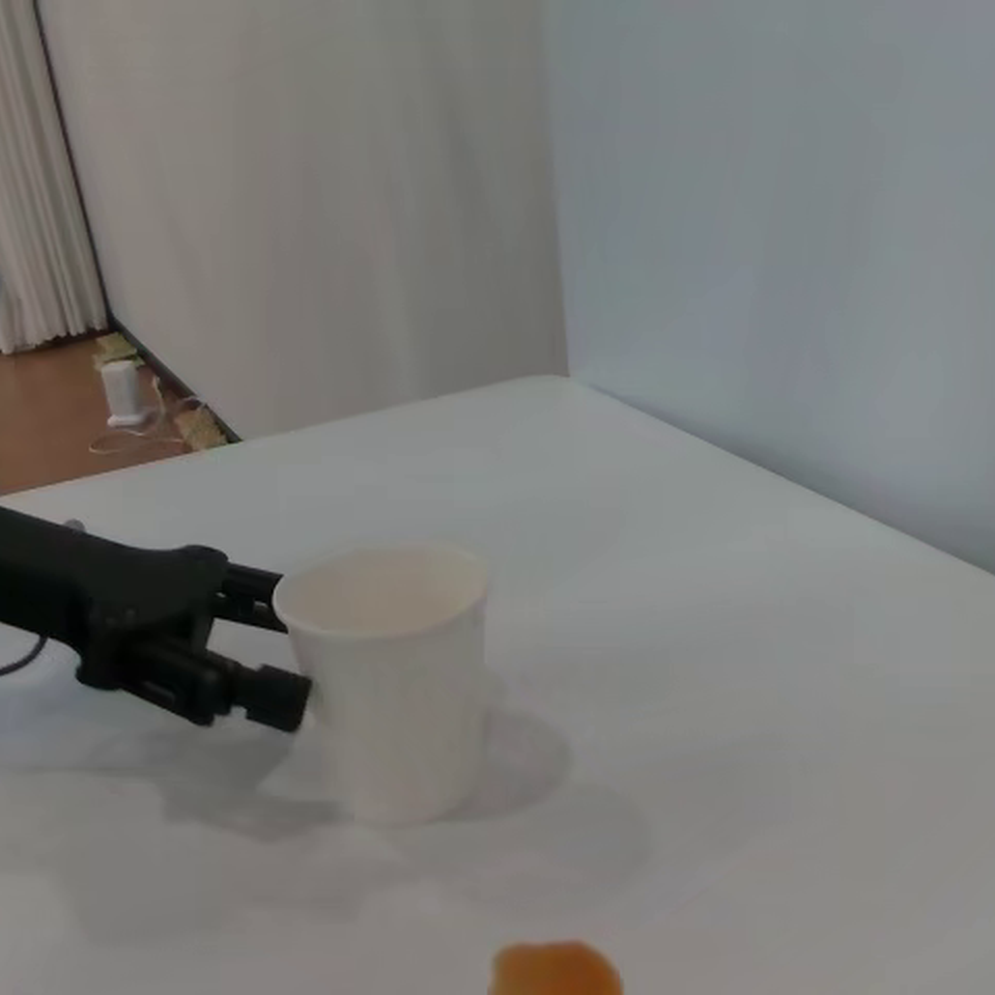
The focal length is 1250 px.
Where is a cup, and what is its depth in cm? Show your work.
Location: (370, 610)
Edges: (379, 551), (396, 824)
Apparent size = √((396 − 379)² + (824 − 551)²) = 274 px
Real size ≈ 9.7 cm
Distance from the camera = focal length × real size ÷ apparent size = 1250 × 9.7 ÷ 274 = 44.3 cm
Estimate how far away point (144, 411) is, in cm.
258.0
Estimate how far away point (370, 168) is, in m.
1.428
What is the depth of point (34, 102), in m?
2.995
